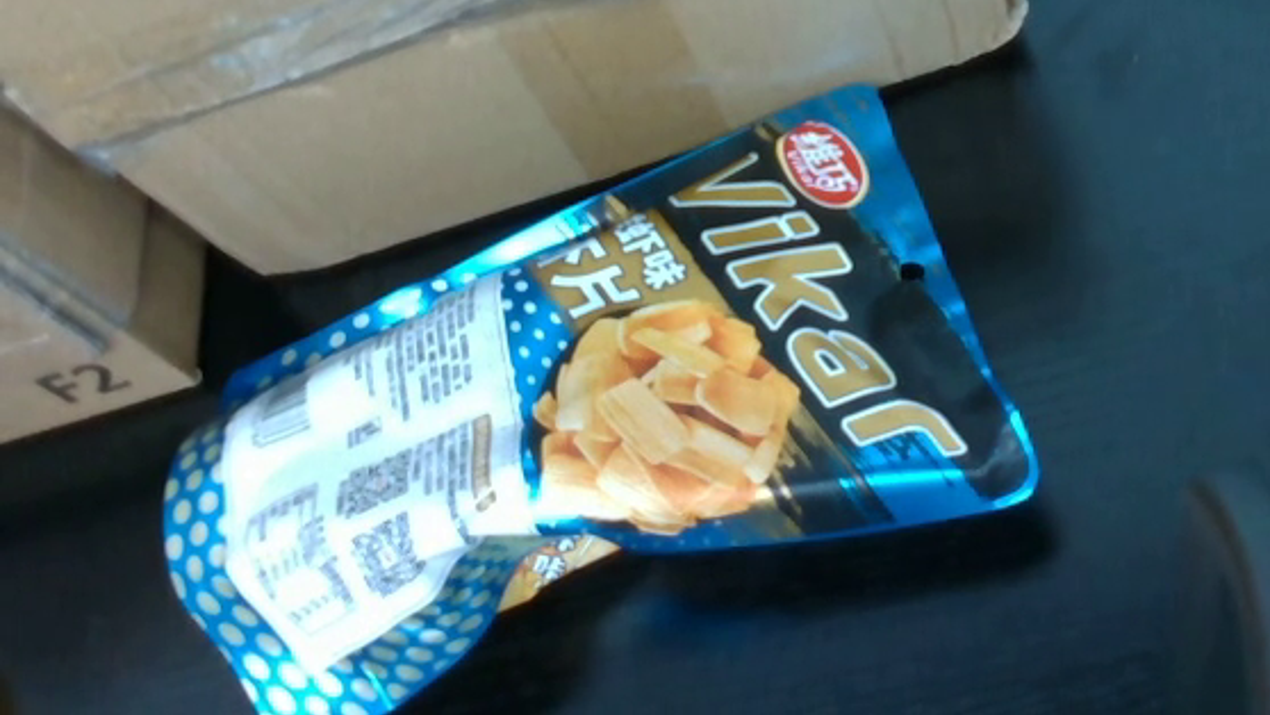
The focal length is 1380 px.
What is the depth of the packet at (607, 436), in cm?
38.0
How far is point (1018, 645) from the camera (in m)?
0.353
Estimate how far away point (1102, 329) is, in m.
0.393
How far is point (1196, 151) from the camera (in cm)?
41.7
